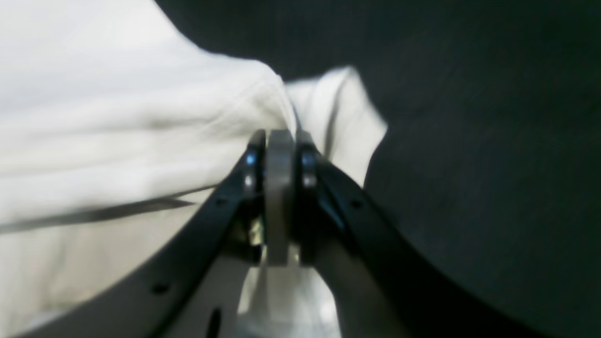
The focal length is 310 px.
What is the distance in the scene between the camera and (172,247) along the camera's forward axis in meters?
0.07

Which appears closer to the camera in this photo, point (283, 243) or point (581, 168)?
point (283, 243)

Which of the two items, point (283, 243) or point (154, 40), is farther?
point (154, 40)

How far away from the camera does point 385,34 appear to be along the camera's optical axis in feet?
0.52

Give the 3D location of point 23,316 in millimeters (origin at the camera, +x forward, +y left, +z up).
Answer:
(142, 134, -71)

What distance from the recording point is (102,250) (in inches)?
5.57

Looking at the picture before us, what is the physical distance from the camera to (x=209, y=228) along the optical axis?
7.4 centimetres

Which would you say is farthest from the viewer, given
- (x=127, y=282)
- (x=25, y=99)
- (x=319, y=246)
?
(x=25, y=99)

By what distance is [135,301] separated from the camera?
52 millimetres

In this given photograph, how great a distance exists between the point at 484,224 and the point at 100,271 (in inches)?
7.29

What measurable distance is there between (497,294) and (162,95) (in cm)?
18.4

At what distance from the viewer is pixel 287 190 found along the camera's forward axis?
3.60 inches

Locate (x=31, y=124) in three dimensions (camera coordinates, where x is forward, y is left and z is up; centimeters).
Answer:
(13.6, 12.1, 2.0)

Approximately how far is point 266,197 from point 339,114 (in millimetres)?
78

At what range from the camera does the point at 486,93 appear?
15.7cm

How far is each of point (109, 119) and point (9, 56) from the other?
66 millimetres

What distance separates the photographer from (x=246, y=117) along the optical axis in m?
0.14

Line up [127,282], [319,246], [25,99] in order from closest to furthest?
[127,282], [319,246], [25,99]

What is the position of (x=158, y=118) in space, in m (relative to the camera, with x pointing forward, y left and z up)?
(0.139, 0.064, 0.022)

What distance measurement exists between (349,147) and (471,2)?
92 mm

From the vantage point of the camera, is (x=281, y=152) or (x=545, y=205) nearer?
(x=281, y=152)

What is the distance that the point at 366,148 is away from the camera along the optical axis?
15.6 centimetres

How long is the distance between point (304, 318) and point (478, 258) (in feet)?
0.30
